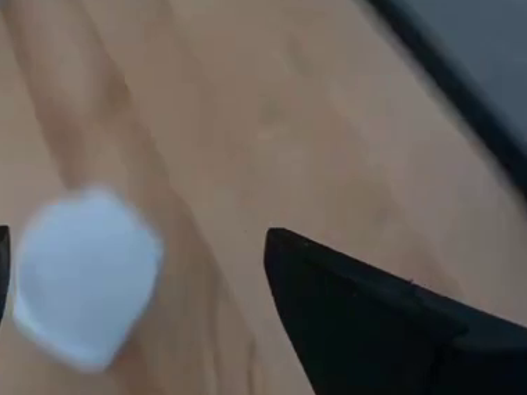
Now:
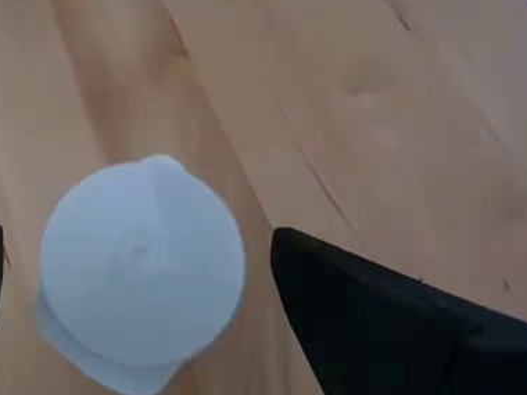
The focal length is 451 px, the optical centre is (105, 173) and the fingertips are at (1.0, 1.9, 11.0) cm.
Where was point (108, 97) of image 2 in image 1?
[66, 133]
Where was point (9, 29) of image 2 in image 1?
out of view
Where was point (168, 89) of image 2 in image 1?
[116, 126]
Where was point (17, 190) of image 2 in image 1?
out of view
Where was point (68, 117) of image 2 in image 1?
[33, 149]
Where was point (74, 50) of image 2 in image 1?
[36, 95]
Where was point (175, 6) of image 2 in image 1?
[120, 58]
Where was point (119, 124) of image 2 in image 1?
[76, 155]
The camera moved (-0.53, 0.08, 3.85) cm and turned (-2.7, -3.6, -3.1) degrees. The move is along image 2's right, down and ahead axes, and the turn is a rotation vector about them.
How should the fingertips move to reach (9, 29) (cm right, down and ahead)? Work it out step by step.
In image 1: out of view, so can't triangulate
Depth by eye ~ 20.8 cm
Right of the camera = (x - centre x) * depth / focal length = (9 - 105) * 20.8 / 451 = -4.4 cm
Down from the camera = (y - centre y) * depth / focal length = (29 - 173) * 20.8 / 451 = -6.6 cm
Offset = (right, down, depth) - fingertips = (-4.4, -6.6, 20.8) - (1.0, 1.9, 11.0) = (-5.4, -8.5, 9.8) cm
If I closed now, would that point be between the fingertips? no
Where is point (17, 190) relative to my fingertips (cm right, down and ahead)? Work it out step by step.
In image 1: out of view, so can't triangulate
Depth by eye ~ 18.0 cm
Right of the camera = (x - centre x) * depth / focal length = (17 - 105) * 18.0 / 451 = -3.5 cm
Down from the camera = (y - centre y) * depth / focal length = (190 - 173) * 18.0 / 451 = 0.7 cm
Offset = (right, down, depth) - fingertips = (-3.5, 0.7, 18.0) - (1.0, 1.9, 11.0) = (-4.5, -1.2, 7.0) cm
If I closed now, would that point be between the fingertips? no
